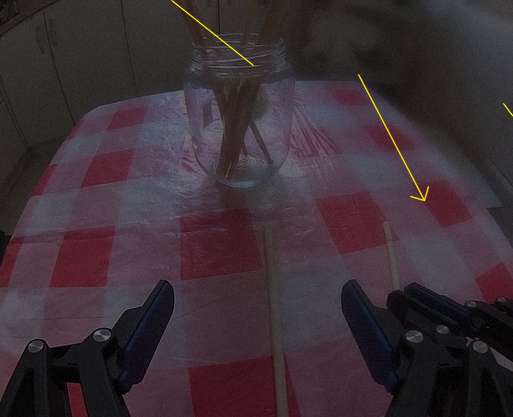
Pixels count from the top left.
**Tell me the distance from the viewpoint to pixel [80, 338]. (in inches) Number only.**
4.7

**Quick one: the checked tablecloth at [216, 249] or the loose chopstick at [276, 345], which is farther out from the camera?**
checked tablecloth

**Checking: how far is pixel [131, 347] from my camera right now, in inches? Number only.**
2.5

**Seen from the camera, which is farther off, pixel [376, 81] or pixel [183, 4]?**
pixel [376, 81]

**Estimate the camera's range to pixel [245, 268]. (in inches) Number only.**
6.5

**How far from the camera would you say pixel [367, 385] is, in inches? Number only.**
4.3

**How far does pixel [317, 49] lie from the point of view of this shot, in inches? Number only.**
28.4

